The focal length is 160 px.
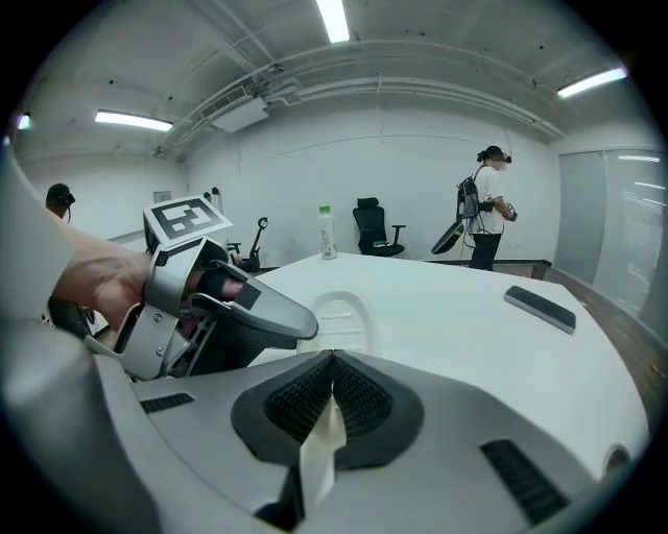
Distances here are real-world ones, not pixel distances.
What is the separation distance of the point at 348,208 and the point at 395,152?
3.759 ft

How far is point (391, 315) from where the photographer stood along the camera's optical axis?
265 mm

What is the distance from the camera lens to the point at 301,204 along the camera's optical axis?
2.500 metres

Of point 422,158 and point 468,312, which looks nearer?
point 468,312

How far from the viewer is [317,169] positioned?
7.381ft

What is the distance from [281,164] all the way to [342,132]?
1.132m

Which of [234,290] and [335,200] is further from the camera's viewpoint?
[335,200]

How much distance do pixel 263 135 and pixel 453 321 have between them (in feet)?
11.445

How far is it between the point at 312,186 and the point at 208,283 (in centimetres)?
267.0

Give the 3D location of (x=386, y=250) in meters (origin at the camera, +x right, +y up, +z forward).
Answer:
(0.691, 0.286, 2.086)

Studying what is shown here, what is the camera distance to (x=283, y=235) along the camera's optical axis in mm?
2742

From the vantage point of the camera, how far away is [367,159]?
6.840 feet

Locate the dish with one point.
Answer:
[339, 317]

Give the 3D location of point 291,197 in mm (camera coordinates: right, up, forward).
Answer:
(-755, 1260, 2475)

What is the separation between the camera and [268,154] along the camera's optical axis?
225.0 centimetres

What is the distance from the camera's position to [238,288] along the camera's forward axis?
0.388ft

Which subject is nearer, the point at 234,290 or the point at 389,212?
the point at 234,290

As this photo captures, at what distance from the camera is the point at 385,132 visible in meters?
1.886
